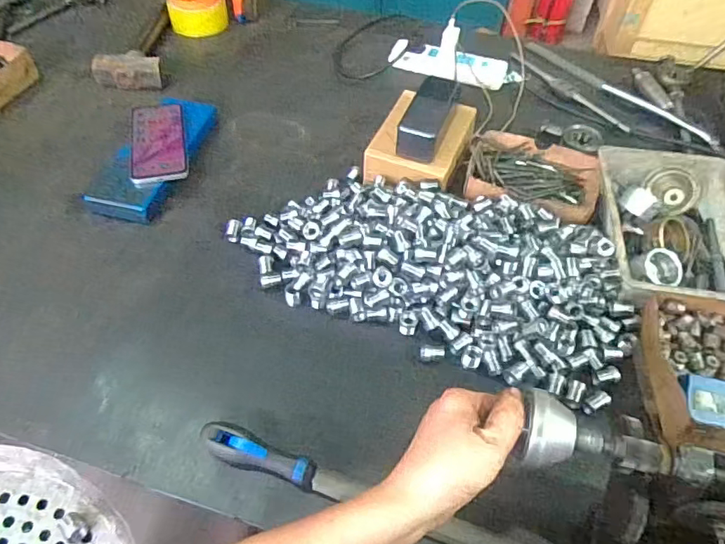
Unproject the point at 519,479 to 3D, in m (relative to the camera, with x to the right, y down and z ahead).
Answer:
(0.144, 0.191, 0.481)

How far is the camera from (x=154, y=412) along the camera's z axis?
0.532m

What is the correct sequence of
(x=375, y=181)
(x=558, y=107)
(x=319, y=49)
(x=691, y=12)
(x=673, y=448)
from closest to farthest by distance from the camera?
(x=673, y=448), (x=375, y=181), (x=558, y=107), (x=319, y=49), (x=691, y=12)

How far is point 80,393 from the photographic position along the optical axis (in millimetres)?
538

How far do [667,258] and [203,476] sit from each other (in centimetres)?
55.9

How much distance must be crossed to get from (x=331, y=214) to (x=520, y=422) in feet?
1.247

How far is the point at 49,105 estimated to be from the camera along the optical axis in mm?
895

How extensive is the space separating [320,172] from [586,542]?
0.588 metres

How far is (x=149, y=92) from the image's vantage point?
2.826 ft

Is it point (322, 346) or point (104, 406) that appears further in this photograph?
point (322, 346)

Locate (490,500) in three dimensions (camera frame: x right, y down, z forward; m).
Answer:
(0.117, 0.209, 0.478)

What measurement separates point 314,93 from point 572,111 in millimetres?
442

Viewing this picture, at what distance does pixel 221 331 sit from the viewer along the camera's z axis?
23.23 inches

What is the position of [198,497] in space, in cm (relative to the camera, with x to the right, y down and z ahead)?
(-15.2, 20.9, 48.0)

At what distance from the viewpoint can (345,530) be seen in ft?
1.058

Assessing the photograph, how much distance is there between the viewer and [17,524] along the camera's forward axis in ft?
1.649

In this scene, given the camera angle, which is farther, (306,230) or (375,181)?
(375,181)

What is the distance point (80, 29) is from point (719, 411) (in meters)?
1.245

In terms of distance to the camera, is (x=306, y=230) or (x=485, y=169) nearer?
(x=306, y=230)

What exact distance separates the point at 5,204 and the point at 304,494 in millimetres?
678

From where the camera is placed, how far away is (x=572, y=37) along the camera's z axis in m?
2.299

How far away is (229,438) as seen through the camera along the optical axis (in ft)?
1.622

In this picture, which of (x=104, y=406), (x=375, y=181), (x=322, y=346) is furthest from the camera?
(x=375, y=181)
